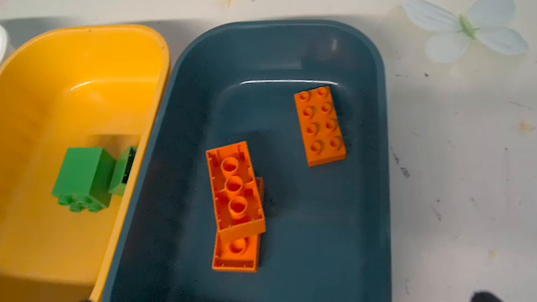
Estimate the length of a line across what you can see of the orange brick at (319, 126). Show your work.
Actual size ~ 6.3 cm
Edges: (310, 90), (328, 162)
Apparent size = sqrt((328 - 310)**2 + (162 - 90)**2) = 74 px
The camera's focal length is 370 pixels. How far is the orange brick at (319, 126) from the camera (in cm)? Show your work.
Depth = focal length * actual size / apparent size = 370 * 6.3 / 74 = 31.5 cm
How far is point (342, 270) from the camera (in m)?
0.26
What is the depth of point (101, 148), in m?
0.31
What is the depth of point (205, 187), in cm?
30.8
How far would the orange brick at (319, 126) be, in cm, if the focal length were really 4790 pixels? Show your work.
Depth = focal length * actual size / apparent size = 4790 * 6.3 / 74 = 407.8 cm
